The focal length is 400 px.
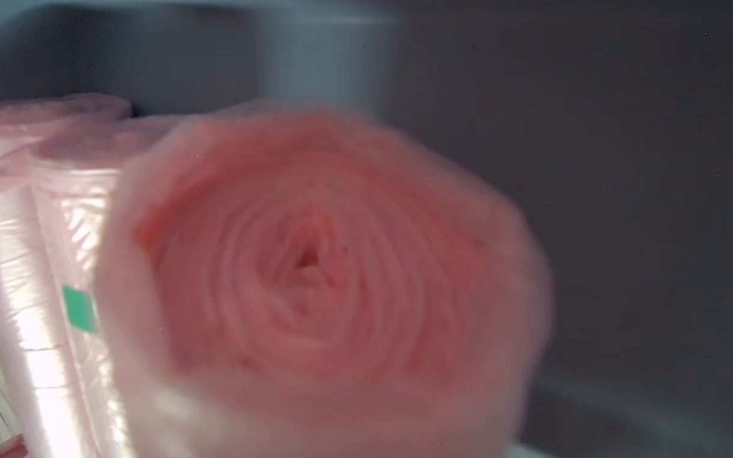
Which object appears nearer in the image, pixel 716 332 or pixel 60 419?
pixel 716 332

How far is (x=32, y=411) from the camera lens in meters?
0.113

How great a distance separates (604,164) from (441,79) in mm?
31

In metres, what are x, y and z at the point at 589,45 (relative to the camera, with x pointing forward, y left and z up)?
(0.070, -0.036, 0.028)

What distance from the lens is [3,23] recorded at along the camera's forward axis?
0.305 feet

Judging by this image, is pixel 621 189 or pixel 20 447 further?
pixel 20 447

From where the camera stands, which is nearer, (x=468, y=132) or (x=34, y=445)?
(x=468, y=132)

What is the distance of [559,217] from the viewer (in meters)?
0.082

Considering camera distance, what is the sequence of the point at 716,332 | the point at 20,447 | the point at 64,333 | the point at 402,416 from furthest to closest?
1. the point at 20,447
2. the point at 64,333
3. the point at 716,332
4. the point at 402,416

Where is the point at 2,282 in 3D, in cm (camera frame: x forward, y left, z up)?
(9.4, 9.4, -1.3)

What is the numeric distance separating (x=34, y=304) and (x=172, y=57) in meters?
0.072

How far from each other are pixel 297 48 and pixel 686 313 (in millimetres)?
87

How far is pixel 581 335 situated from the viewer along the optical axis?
0.089m

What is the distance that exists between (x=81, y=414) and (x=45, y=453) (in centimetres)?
2.4

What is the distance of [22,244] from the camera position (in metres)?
0.090

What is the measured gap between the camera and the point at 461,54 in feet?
0.254

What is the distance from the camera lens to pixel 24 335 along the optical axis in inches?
3.97

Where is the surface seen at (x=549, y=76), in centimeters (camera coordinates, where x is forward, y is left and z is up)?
(7.4, -3.1, 2.5)

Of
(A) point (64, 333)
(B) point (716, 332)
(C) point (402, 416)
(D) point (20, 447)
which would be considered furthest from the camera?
(D) point (20, 447)

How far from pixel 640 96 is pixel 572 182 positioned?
16 mm

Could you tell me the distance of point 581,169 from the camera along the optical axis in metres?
0.077

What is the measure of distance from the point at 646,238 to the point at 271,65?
8.2 centimetres

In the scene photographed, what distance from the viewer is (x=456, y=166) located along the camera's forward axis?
8.5 centimetres
